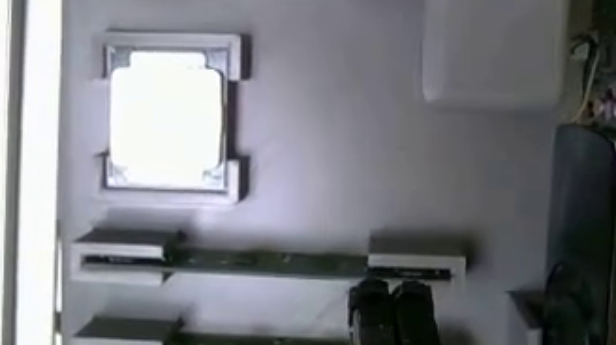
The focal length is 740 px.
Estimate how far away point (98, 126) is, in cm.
29.3
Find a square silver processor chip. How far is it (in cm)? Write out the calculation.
Position in the image: (169, 160)
Opposite edges: (172, 207), (174, 34)
Apparent size = √((174 - 172)² + (207 - 34)²) = 173 px
Actual size ≈ 6.5 cm
Depth = focal length · actual size / apparent size = 740 · 6.5 / 173 = 27.8 cm
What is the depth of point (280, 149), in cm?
28.8
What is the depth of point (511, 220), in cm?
28.3
